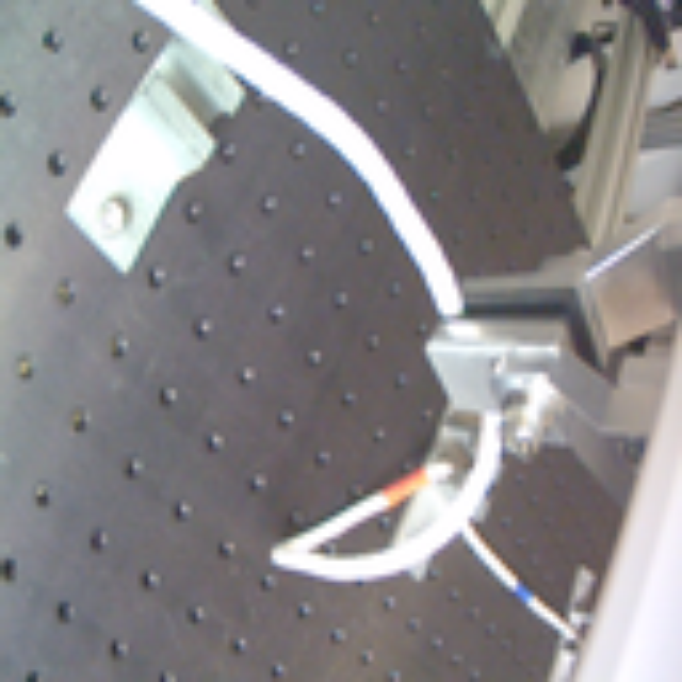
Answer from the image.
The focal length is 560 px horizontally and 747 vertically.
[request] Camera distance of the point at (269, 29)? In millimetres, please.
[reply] 236
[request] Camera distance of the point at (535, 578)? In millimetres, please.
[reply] 381
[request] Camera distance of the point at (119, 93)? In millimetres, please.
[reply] 197
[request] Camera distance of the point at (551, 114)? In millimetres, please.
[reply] 694
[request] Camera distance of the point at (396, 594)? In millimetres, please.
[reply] 291
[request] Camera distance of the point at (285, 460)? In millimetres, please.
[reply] 246
